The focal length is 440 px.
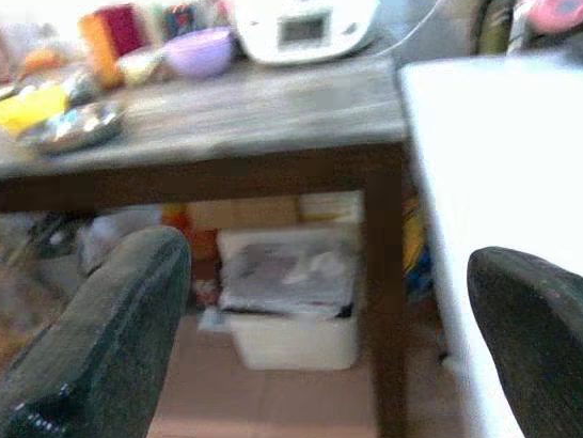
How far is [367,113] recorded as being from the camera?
560 mm

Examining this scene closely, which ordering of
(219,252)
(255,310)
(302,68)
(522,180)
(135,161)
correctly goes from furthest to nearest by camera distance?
1. (219,252)
2. (255,310)
3. (302,68)
4. (135,161)
5. (522,180)

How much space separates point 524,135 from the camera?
1.394 feet

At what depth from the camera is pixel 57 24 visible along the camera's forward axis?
3.937 ft

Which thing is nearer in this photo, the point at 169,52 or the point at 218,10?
the point at 169,52

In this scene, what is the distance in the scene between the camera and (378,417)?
2.813 feet

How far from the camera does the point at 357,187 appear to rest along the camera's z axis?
1.883 ft

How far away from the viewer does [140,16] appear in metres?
1.13

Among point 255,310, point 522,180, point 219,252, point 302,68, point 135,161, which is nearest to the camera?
point 522,180

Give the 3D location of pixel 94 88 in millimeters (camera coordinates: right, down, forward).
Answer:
(-401, -266, 898)

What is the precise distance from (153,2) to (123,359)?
1.23 m

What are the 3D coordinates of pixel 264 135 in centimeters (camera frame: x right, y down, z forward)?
(-3.4, -10.6, 55.3)

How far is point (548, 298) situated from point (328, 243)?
3.387 feet

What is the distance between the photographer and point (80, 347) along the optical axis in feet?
0.20

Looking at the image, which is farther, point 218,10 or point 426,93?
point 218,10

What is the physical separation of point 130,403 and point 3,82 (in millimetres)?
1384

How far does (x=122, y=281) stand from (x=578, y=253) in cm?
27.0

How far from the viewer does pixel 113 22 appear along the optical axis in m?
1.10

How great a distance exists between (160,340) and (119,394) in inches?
0.68

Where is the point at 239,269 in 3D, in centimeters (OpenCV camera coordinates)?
(-12.8, 12.6, 108.7)

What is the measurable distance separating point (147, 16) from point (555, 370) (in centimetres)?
125.3

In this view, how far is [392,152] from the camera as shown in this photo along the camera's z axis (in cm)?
53.3
